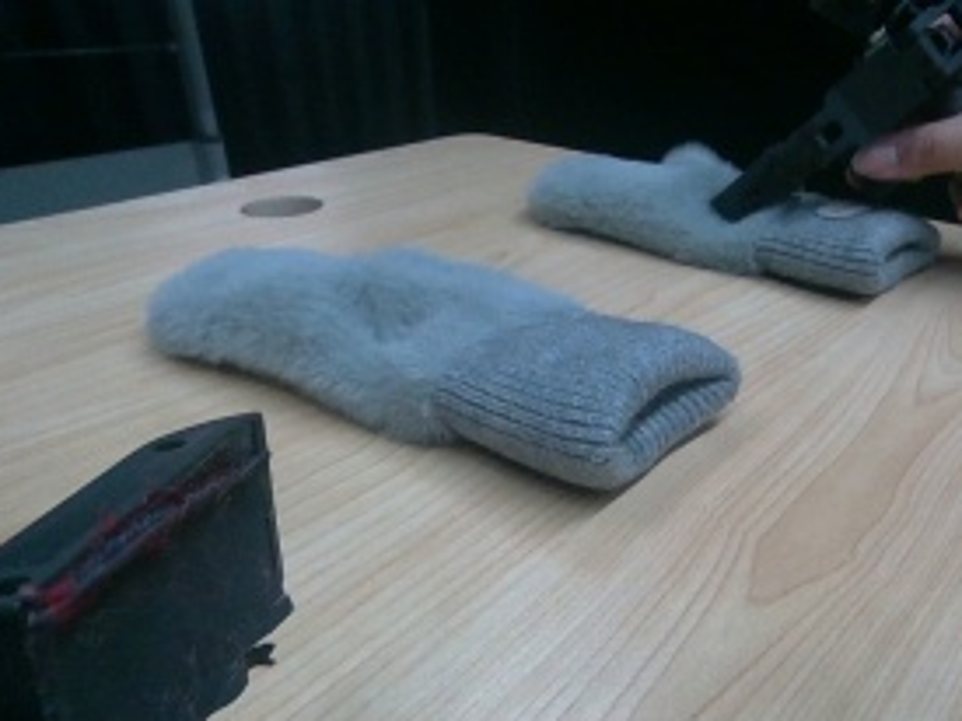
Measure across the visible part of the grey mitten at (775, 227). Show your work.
Real size ≈ 20.7 cm
Opposite edges: (552, 165), (923, 268)
Size in the image = √((923 − 552)² + (268 − 165)²) = 385 px
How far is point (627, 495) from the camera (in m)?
0.224
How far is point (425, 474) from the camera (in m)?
0.230
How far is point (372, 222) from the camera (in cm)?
44.8
